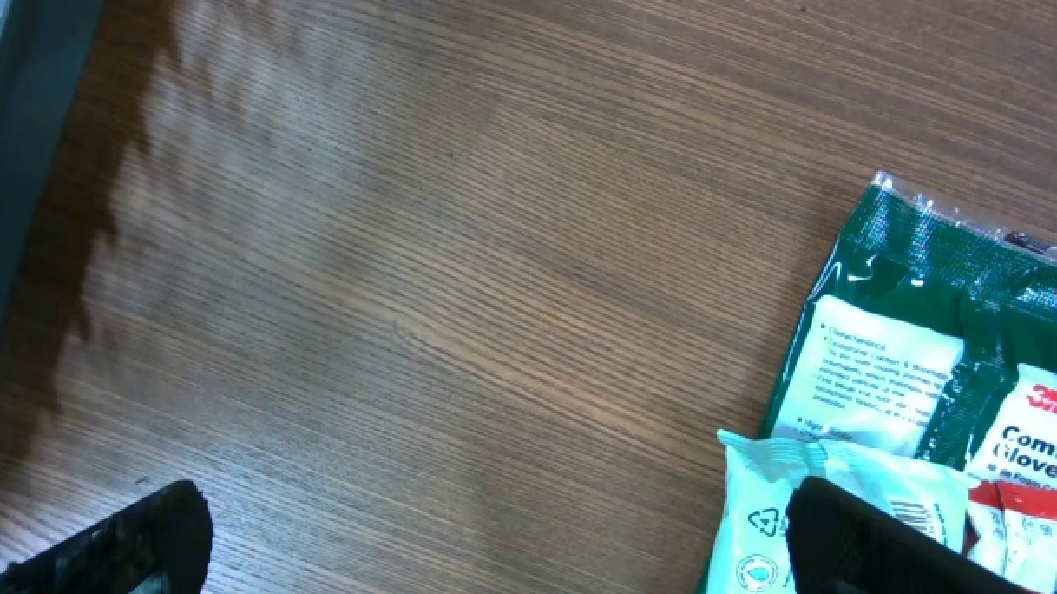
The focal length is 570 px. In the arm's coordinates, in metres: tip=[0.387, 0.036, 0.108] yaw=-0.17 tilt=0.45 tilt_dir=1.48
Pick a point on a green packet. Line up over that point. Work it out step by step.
Green packet: pixel (912, 344)
Where the gripper would land: (512, 402)
Error right in the image: about 0.144 m
Error up in the image: about 0.025 m
Image right, in the arm's axes = (cos(yaw), sin(yaw)) = (cos(-0.17), sin(-0.17)) = (0.986, -0.169)
Image up, in the arm's axes = (-sin(yaw), cos(yaw)) = (0.169, 0.986)
Move = error right * image right + error up * image up = 0.144 * (0.986, -0.169) + 0.025 * (0.169, 0.986) = (0.146, 0.000) m
New position = tip + move = (0.387, 0.036) + (0.146, 0.000) = (0.533, 0.036) m
Distance to move = sqrt(0.146^2 + 0.000^2) = 0.146 m
Already lined up (within 0.02 m)? 0.146 >= 0.02, so no
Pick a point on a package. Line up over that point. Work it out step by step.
Package: pixel (915, 488)
Where the gripper would land: (512, 402)
Error right in the image: about 0.135 m
Error up in the image: about -0.023 m
Image right, in the arm's axes = (cos(yaw), sin(yaw)) = (cos(-0.17), sin(-0.17)) = (0.986, -0.169)
Image up, in the arm's axes = (-sin(yaw), cos(yaw)) = (0.169, 0.986)
Move = error right * image right + error up * image up = 0.135 * (0.986, -0.169) + (-0.023) * (0.169, 0.986) = (0.129, -0.045) m
New position = tip + move = (0.387, 0.036) + (0.129, -0.045) = (0.516, -0.009) m
Distance to move = sqrt(0.129^2 + (-0.045)^2) = 0.137 m
Already lined up (within 0.02 m)? 0.137 >= 0.02, so no
